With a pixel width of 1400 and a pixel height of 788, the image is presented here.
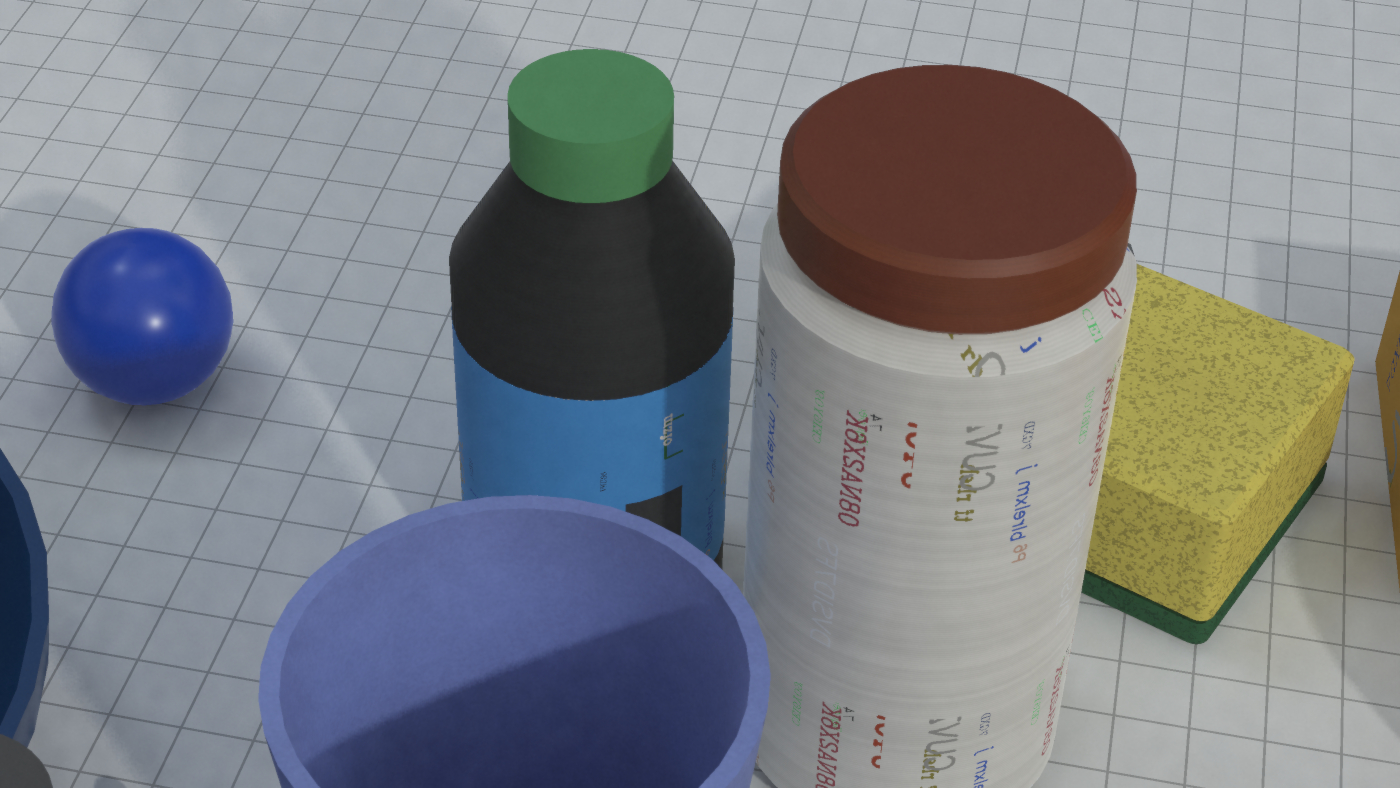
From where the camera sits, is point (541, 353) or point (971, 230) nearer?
point (971, 230)

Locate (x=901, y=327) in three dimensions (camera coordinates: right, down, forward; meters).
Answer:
(0.032, -0.011, 0.389)

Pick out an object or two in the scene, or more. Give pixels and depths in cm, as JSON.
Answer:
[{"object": "jar", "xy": [931, 423], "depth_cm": 39.4}, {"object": "bottle", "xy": [595, 306], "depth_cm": 44.3}]

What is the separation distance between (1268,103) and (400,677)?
1.162 ft

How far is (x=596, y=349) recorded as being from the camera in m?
0.45

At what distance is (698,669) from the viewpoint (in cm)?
38.6

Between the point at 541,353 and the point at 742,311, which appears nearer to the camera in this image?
the point at 541,353

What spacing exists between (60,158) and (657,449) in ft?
0.78

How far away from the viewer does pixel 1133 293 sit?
0.40m

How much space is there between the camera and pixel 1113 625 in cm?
51.3

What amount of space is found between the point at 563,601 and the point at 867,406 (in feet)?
0.19

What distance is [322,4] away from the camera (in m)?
0.69

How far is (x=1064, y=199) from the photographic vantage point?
15.33 inches

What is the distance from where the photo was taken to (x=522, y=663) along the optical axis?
0.41m

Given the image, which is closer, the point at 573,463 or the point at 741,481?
the point at 573,463

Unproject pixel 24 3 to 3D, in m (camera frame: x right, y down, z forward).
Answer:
(-0.188, -0.109, 0.683)

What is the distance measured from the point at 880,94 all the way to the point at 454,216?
0.22m

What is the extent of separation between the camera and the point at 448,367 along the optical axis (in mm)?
570
